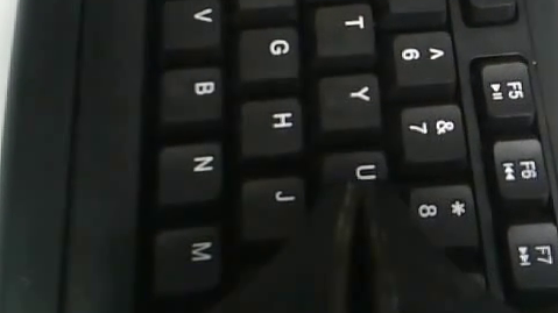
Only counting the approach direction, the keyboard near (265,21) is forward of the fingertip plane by 3.9 centimetres.
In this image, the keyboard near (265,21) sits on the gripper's left.
